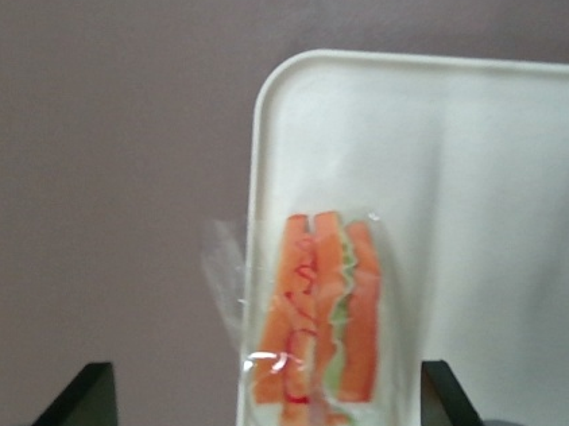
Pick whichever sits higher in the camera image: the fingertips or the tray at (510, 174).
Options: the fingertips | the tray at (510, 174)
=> the tray at (510, 174)
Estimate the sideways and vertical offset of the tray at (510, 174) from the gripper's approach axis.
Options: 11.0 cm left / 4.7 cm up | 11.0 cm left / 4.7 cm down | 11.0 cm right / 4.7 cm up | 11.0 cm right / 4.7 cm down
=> 11.0 cm right / 4.7 cm up
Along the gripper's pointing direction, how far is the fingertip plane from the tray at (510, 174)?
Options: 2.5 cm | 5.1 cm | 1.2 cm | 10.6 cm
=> 10.6 cm
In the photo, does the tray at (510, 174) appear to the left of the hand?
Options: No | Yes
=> No
